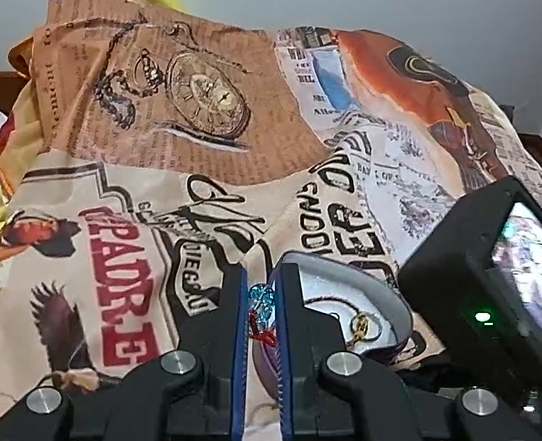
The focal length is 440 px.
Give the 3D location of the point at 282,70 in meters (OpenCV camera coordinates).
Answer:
(0.020, -0.252, 0.705)

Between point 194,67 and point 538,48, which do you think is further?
point 538,48

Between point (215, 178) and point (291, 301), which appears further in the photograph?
point (215, 178)

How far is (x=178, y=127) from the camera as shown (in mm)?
481

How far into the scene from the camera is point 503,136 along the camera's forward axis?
0.623 meters

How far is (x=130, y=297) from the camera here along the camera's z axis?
25.3 centimetres

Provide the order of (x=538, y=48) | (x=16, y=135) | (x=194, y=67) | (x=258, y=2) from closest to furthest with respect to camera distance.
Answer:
(x=16, y=135), (x=194, y=67), (x=258, y=2), (x=538, y=48)

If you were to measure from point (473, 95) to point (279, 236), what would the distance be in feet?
1.814

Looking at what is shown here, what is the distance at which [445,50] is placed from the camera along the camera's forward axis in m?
1.560

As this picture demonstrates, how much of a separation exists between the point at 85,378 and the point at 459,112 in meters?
0.647

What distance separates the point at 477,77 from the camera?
169.0 cm

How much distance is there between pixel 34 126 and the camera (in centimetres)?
46.8

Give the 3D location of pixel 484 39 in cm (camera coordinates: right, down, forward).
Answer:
(90.5, -73.2, 155.8)

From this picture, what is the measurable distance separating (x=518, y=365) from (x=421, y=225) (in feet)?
0.922

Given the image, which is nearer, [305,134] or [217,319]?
[217,319]

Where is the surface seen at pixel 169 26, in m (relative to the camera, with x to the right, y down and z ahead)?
(-0.140, -0.262, 0.543)

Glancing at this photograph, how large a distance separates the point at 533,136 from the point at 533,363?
94.56 inches

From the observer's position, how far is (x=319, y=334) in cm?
9.4

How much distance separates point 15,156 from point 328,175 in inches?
14.71

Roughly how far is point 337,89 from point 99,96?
0.400 metres

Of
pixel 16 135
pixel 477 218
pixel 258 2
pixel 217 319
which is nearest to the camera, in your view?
pixel 217 319

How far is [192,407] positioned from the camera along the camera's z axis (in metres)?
0.075

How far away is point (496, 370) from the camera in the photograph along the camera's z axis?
4.56 inches
